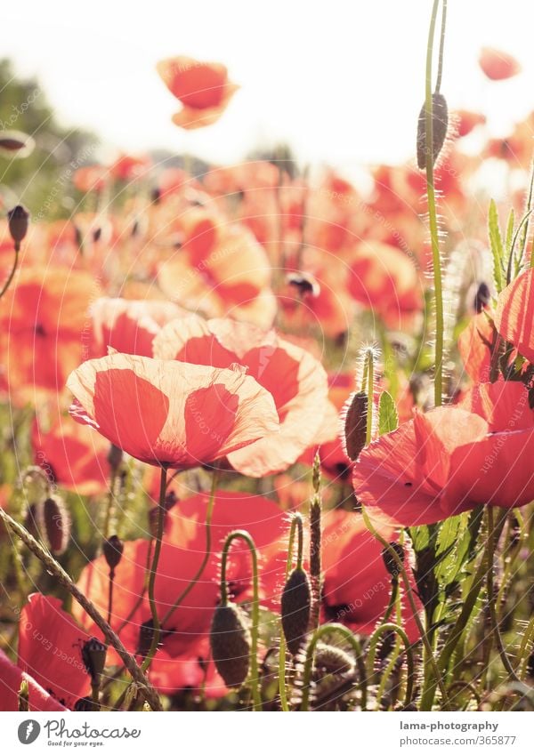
End to end, the green seed pod at pixel (230,644) spans about 0.9 inches.
The actual length of the red poppy flower at pixel (170,408) is close to 2.2 inches.
Along the camera's viewing axis, the green leaf at pixel (496,245) is 15.0 inches out.
Measured in 3D, the distance from the green leaf at pixel (496,245) to the hairy green stem at pixel (254,605) is 4.7 inches.
